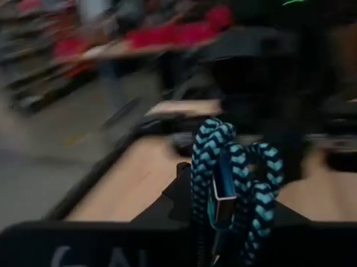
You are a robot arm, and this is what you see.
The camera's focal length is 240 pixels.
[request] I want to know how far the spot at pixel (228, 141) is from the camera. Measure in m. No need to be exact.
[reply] Roughly 0.08 meters.
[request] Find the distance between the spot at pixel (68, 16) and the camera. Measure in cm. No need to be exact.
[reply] Roughly 383 centimeters.
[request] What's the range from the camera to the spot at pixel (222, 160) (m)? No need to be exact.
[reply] The spot at pixel (222, 160) sits about 0.08 meters away.
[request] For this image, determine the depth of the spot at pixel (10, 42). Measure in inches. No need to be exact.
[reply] I'd say 135 inches.
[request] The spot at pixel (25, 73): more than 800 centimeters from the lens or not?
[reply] no
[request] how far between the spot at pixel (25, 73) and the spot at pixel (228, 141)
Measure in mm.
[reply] Roughly 4303 millimeters in a straight line.
